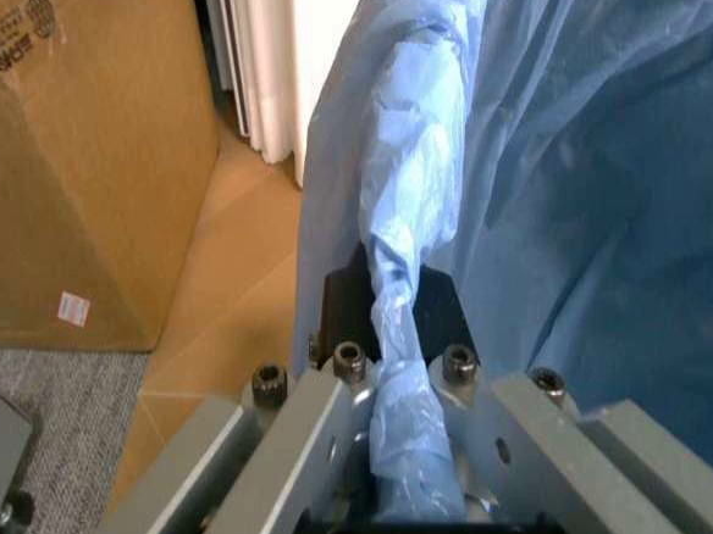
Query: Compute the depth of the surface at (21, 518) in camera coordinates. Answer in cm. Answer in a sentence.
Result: The distance from the camera to the surface at (21, 518) is 40.5 cm.
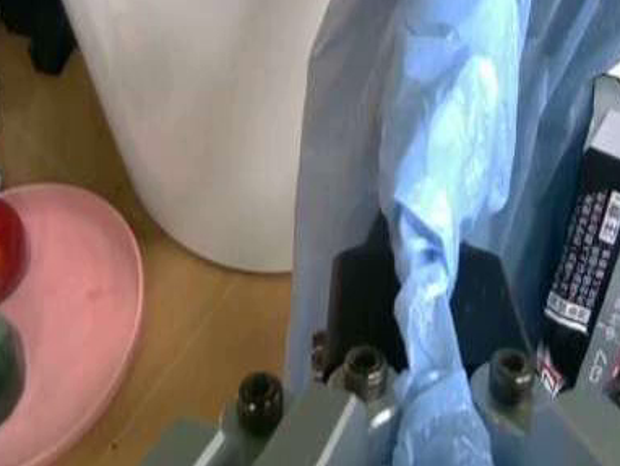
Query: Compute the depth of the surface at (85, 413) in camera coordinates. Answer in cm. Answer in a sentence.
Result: The distance from the camera to the surface at (85, 413) is 44.6 cm.
